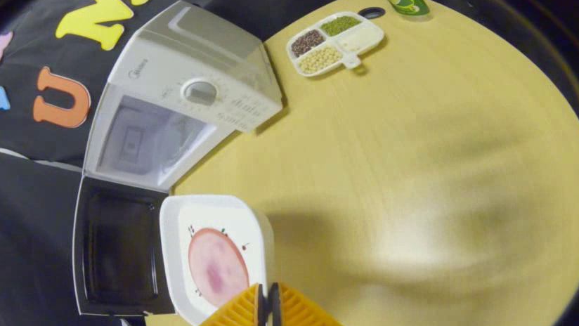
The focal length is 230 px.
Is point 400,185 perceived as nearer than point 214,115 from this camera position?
Yes

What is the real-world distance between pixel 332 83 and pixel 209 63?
0.554 feet

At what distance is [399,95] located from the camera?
23.4cm

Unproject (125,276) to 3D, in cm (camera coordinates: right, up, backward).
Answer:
(-37.6, -28.5, -35.1)

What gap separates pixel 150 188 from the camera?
490 mm

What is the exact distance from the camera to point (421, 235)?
175 mm

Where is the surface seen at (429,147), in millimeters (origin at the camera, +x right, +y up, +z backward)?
(143, 23, -197)

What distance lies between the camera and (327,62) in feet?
1.006

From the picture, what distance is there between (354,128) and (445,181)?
4.96 inches

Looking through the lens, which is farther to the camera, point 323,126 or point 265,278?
point 323,126

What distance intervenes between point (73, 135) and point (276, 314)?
36.81 inches

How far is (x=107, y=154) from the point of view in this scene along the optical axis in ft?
1.146

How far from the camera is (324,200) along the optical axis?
0.256m

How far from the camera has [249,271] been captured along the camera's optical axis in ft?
0.509

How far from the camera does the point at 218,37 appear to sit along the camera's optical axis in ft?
0.978

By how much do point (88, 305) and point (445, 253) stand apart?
0.634 m

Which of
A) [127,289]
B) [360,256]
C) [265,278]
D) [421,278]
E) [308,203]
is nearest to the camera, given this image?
[265,278]
